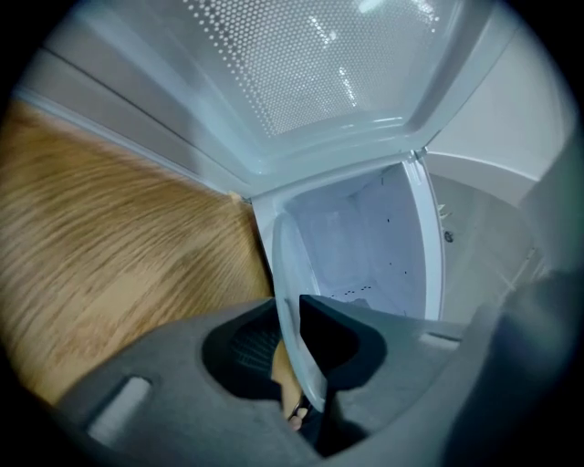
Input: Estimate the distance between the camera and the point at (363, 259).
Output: 39.2 centimeters
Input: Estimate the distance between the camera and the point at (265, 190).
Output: 15.3 centimeters
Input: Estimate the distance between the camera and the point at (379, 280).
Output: 34.2 centimeters
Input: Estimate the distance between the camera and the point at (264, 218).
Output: 17.0 centimeters
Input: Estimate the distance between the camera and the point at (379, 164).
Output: 14.3 centimeters
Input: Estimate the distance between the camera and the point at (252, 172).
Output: 11.8 centimeters
